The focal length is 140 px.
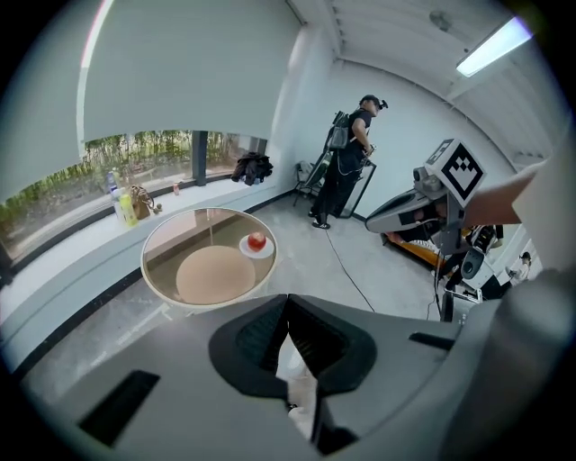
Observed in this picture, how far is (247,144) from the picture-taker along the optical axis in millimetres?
1596

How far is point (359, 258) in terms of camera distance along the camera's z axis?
163.2 centimetres

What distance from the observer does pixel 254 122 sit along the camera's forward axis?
127.1 cm

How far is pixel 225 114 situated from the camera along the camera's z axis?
0.933 metres

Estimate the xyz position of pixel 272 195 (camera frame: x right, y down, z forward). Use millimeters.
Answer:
(-267, -550, 2129)

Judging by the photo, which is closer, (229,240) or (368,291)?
(229,240)

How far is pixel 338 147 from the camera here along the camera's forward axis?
50.40 inches

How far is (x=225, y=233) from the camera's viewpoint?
728 millimetres

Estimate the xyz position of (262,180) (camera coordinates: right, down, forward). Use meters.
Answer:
(-0.343, -0.641, 1.679)

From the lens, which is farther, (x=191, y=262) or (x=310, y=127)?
(x=310, y=127)

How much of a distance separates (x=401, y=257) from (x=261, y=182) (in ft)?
8.585

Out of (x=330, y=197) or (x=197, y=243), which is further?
(x=330, y=197)

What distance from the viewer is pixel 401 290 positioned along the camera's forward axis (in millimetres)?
1323

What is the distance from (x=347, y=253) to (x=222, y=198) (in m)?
1.576

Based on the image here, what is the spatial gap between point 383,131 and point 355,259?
2404mm

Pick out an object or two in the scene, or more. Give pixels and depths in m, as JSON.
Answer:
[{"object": "apple", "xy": [257, 239], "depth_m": 0.581}]

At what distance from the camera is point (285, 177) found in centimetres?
226.9

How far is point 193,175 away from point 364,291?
205.1 cm
